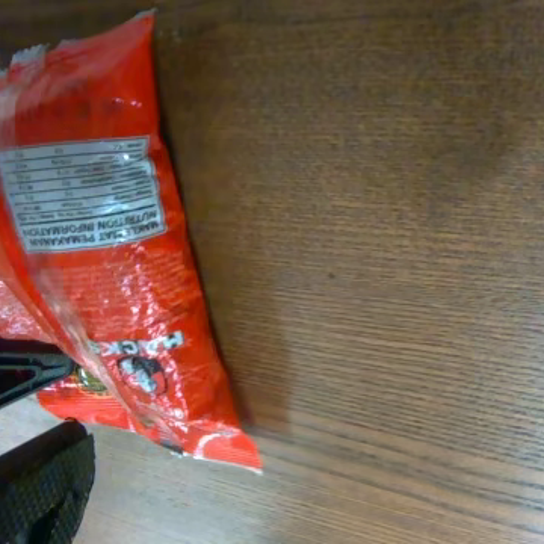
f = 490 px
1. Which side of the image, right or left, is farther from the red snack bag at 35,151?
right
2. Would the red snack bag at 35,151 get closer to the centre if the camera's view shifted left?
yes
